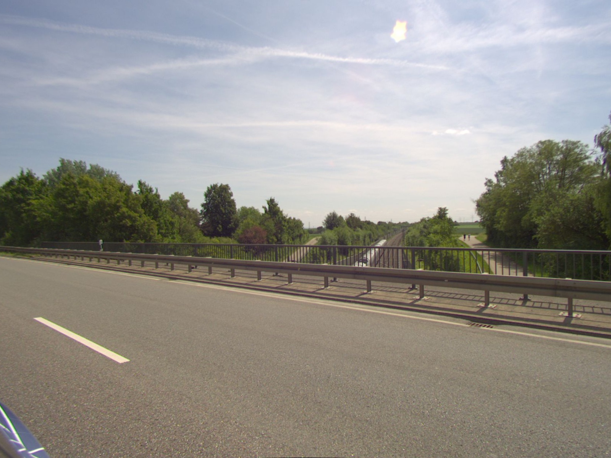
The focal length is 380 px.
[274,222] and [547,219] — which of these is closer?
[547,219]

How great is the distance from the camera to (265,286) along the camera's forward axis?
10579mm

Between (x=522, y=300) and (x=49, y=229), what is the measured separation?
43471 millimetres

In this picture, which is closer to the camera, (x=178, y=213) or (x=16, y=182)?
(x=16, y=182)

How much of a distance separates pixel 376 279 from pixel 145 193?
3112 cm

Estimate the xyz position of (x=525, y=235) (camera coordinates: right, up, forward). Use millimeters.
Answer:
(31896, -928, 55049)

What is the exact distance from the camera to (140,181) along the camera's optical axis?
34.4 metres

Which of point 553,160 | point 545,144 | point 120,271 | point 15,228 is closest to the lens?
point 120,271

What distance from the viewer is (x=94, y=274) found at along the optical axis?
15.7 m

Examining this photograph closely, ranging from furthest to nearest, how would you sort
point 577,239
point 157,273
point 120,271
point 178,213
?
1. point 178,213
2. point 577,239
3. point 120,271
4. point 157,273

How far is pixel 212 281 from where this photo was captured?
12.1 meters

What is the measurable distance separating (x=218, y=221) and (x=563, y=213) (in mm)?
55046

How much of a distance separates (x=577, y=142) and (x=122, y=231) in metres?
56.0

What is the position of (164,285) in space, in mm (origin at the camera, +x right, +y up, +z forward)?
(-4325, -1683, 11730)

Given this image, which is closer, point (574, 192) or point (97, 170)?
point (574, 192)

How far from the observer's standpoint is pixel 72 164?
48.5 meters

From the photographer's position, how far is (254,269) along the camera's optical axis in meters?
11.2

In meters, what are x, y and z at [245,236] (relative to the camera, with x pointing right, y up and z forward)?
(-9.87, -1.22, 63.05)

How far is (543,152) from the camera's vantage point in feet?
173

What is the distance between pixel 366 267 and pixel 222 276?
6168 millimetres

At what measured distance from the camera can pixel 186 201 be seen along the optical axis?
7238 centimetres

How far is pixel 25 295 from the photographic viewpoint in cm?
977

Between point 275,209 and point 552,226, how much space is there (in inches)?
2106
